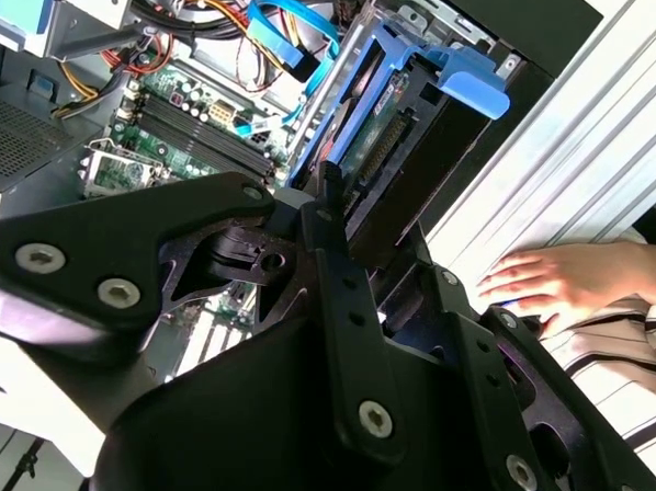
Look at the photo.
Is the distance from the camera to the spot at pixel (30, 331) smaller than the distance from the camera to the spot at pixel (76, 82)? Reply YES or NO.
YES.
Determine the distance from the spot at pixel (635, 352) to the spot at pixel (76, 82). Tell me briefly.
About 66.0 centimeters, straight-line.
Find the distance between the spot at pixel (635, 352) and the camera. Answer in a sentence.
That's 52.5 centimeters.
